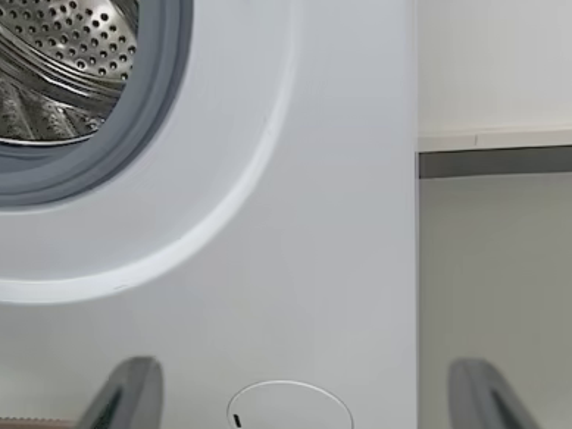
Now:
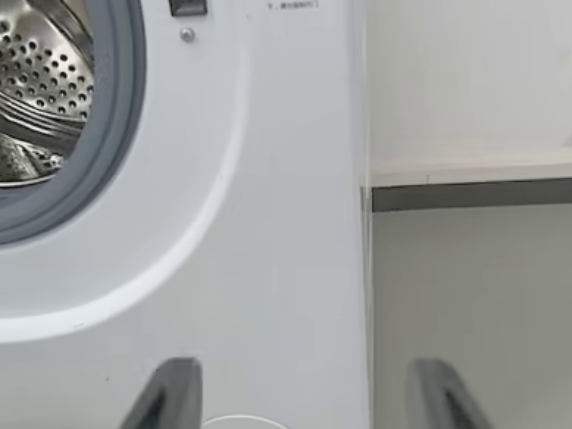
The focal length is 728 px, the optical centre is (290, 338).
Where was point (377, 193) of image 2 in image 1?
[424, 157]
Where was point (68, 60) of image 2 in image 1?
[109, 20]
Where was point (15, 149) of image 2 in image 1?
[55, 111]
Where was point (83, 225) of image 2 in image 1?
[125, 183]
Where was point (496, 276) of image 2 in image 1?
[546, 245]
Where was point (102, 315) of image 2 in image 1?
[144, 276]
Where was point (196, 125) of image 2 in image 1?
[243, 78]
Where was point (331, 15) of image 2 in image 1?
out of view
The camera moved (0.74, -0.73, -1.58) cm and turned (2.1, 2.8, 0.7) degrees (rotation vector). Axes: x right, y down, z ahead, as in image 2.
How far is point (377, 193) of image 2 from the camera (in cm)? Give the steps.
Match in image 1: (424, 157)
Lens distortion: small
With the camera's turn undone = (424, 157) rotated by (-2.1, -2.8, -0.7) degrees = (385, 185)
Disparity in x = 385 - 377 = 8 px, too small to triangulate
Depth: about 113.9 cm
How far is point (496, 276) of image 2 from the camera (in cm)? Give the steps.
Match in image 1: (546, 245)
Lens distortion: small
With the camera's turn undone = (546, 245) rotated by (-2.1, -2.8, -0.7) degrees = (505, 270)
Disparity in x = 505 - 496 = 9 px, too small to triangulate
Depth: about 100.3 cm
